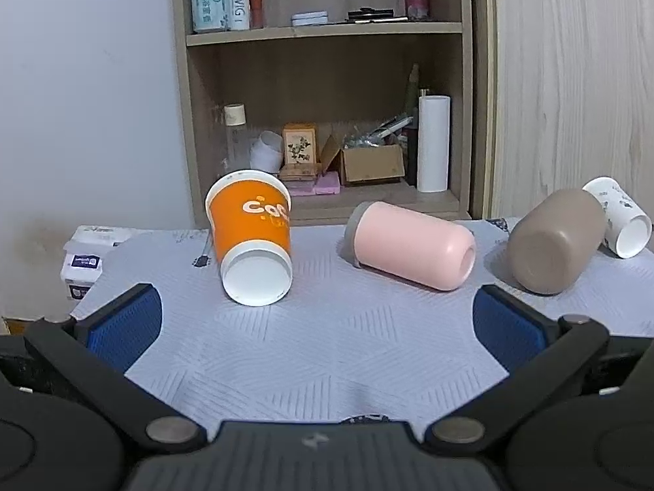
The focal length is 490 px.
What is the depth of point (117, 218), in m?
1.204
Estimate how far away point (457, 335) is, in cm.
34.4
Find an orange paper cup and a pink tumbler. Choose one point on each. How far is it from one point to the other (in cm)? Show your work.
Orange paper cup: pixel (249, 203), depth: about 43.9 cm
Pink tumbler: pixel (409, 244), depth: about 40.6 cm
Offset across the image: about 14.3 cm
Depth offset = 43.9 - 40.6 = 3.3 cm
Distance = sqrt(offset across the image^2 + depth offset^2) = sqrt(14.3^2 + 3.3^2) = 14.7 cm
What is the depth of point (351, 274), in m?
0.445
